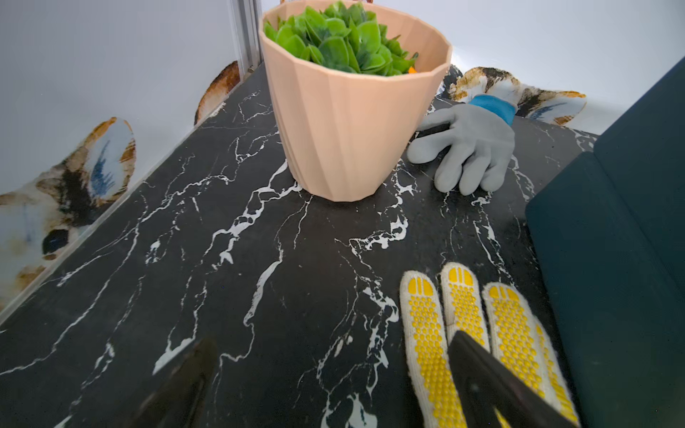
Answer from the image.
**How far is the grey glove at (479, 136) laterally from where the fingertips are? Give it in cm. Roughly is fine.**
Estimate: 17 centimeters to the right.

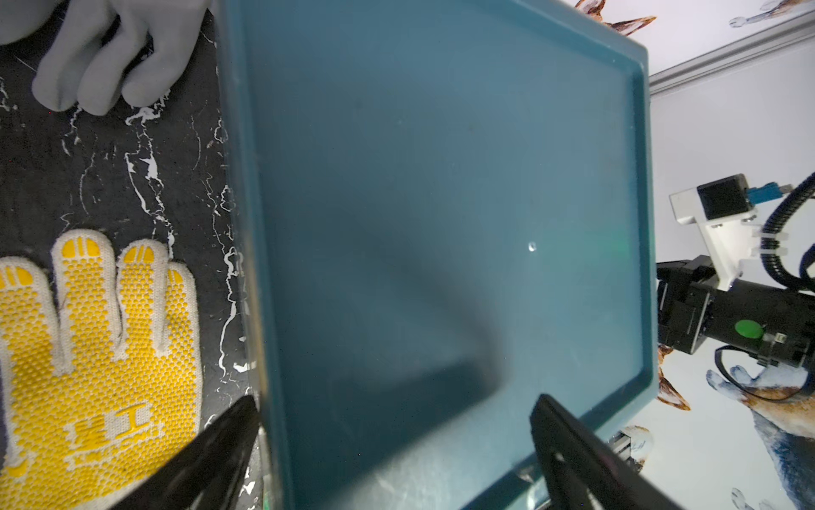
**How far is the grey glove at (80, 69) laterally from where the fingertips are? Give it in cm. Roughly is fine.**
Estimate: 21 centimeters to the left.

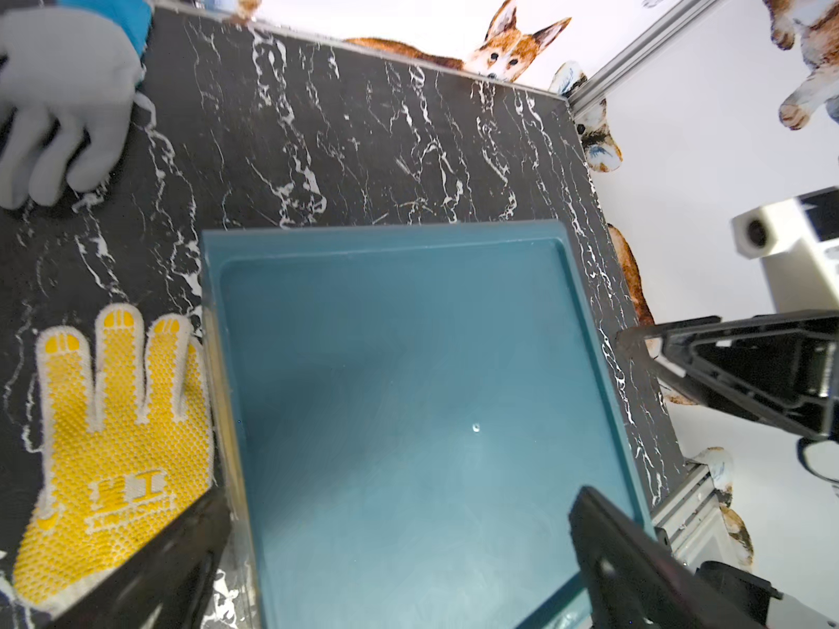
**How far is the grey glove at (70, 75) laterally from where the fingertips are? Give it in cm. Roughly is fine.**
Estimate: 27 centimeters to the left.

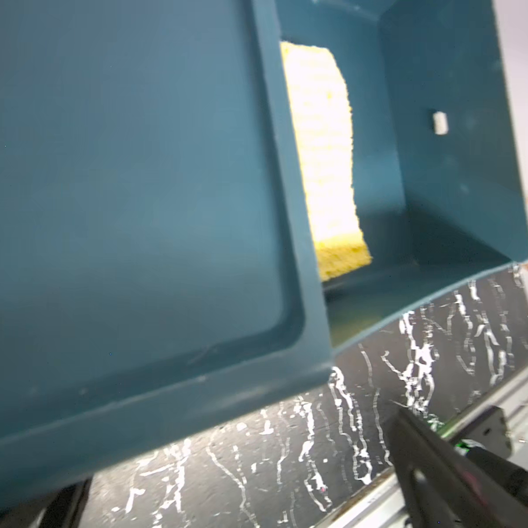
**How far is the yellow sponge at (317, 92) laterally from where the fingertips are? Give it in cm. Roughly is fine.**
Estimate: 3 centimeters to the right.

